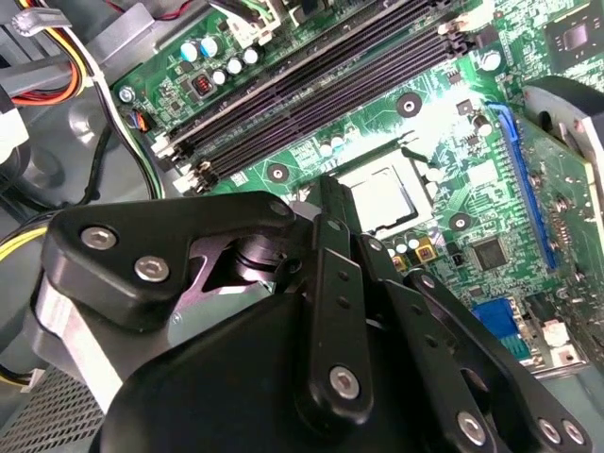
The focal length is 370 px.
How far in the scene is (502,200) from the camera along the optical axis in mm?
202

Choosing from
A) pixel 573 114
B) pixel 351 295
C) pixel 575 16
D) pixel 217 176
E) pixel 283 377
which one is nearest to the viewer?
pixel 283 377

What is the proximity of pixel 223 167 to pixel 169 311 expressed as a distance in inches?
5.33

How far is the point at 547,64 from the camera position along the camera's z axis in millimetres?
163

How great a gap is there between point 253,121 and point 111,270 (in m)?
0.136

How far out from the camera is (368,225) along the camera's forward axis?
211 mm

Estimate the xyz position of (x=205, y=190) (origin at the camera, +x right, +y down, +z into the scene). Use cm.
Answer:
(-5.1, -1.8, 19.7)

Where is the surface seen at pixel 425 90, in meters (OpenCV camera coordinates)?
(0.058, -0.063, 0.175)

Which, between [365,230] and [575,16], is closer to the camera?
[575,16]

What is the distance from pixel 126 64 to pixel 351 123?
0.381ft

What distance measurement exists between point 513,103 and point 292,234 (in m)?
0.132

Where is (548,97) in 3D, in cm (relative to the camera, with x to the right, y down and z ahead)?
(8.8, -4.5, 13.1)

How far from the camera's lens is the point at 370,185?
0.650 feet

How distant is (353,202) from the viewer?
0.153 meters

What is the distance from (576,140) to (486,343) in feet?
0.253

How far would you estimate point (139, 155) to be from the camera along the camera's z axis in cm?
20.1

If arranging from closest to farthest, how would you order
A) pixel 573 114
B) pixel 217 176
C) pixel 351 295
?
pixel 351 295 < pixel 573 114 < pixel 217 176

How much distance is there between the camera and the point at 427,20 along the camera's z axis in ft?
0.517

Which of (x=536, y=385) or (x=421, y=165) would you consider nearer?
(x=536, y=385)

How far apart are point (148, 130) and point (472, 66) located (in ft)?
0.519

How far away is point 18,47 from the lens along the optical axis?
0.183 metres

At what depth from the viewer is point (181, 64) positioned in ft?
0.579

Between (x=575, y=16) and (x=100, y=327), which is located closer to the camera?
(x=100, y=327)
